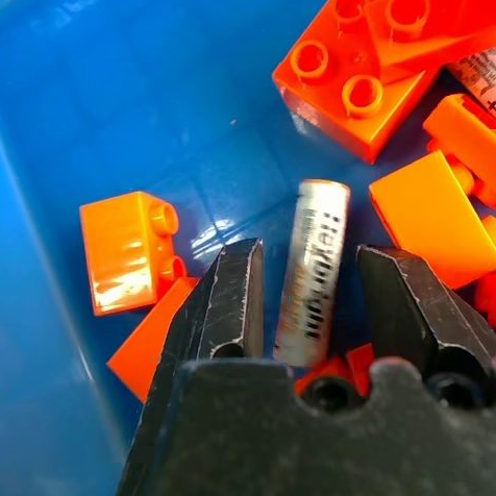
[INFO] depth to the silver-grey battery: 10 centimeters
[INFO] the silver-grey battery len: 5 centimeters
